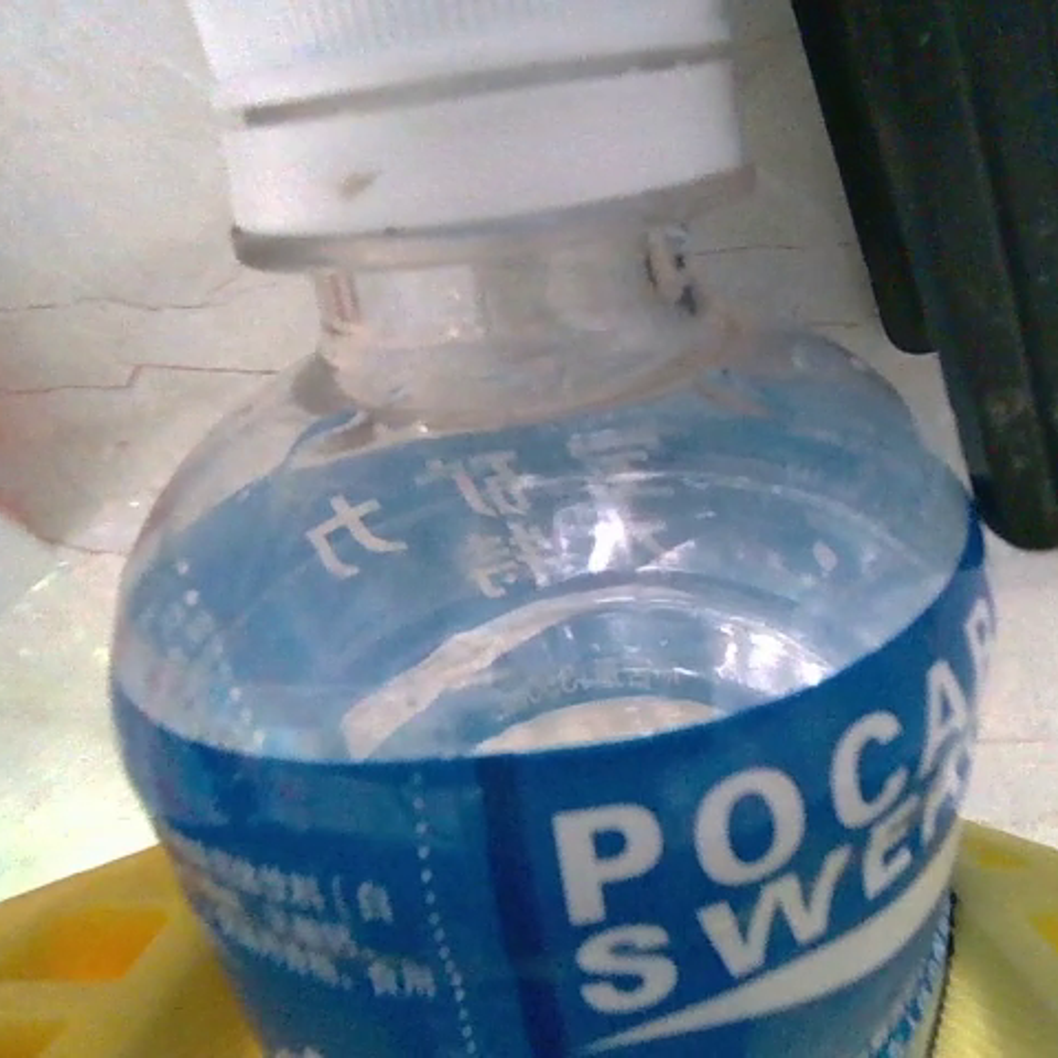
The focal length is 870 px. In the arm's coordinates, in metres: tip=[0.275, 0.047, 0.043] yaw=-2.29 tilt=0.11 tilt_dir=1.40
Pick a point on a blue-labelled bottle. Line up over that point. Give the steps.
Blue-labelled bottle: pixel (556, 728)
Going straight down, the gripper lands at: (621, 664)
Offset right in the image ≈ -0.001 m
Offset up in the image ≈ 0.042 m (as if seen from straight overhead; perspective puts the point's pixel below the landing spot)
Image right, in the arm's axes = (cos(yaw), sin(yaw)) = (cos(-2.29), sin(-2.29)) = (-0.659, -0.752)
Image up, in the arm's axes = (-sin(yaw), cos(yaw)) = (0.752, -0.659)
Move = offset right × image right + offset up × image up = -0.001 × (-0.659, -0.752) + 0.042 × (0.752, -0.659) = (0.032, -0.027) m
Goal = tip + move = (0.275, 0.047) + (0.032, -0.027) = (0.307, 0.020) m
Distance to move = √(0.032² + (-0.027)²) = 0.042 m
Lined up already (within 0.02 m)? 0.042 ≥ 0.02, so no
